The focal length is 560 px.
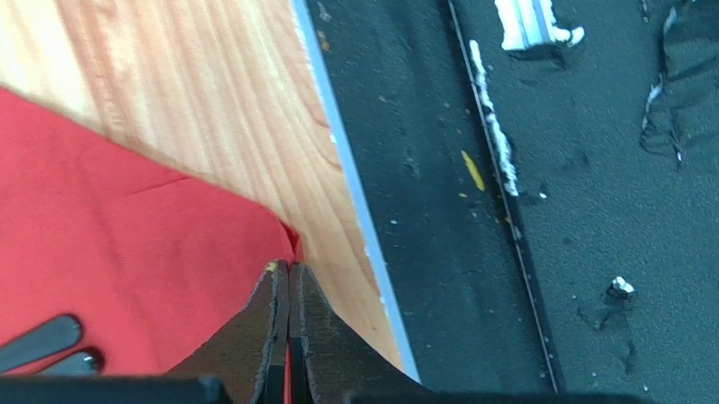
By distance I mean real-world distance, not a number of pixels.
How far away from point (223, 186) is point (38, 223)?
0.219 ft

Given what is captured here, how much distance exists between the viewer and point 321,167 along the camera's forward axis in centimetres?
15.5

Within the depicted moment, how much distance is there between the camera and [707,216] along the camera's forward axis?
140 millimetres

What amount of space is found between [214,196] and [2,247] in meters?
0.081

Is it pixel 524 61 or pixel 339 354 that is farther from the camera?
pixel 524 61

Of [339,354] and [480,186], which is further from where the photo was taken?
[480,186]

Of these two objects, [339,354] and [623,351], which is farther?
[623,351]

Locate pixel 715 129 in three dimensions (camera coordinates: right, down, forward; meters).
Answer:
(0.080, -0.016, 0.136)

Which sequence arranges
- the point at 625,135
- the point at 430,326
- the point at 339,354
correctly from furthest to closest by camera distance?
1. the point at 430,326
2. the point at 625,135
3. the point at 339,354

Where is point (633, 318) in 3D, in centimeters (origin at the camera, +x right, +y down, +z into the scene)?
(6.8, 2.9, 14.8)

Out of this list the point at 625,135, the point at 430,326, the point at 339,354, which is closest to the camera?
the point at 339,354

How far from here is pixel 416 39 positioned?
147 mm

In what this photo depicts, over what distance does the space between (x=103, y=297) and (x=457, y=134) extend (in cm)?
12.1

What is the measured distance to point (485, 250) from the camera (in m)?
0.154

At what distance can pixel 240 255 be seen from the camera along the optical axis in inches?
6.36

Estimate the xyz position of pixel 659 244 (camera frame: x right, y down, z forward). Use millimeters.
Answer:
(72, 10, 143)

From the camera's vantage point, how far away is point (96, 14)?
157 millimetres

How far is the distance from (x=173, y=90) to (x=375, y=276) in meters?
0.080

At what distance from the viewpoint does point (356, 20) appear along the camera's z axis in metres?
0.148

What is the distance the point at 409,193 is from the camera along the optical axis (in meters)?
0.154

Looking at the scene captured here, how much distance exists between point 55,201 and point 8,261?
31mm

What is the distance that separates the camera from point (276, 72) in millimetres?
152

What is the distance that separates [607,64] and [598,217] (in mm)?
37
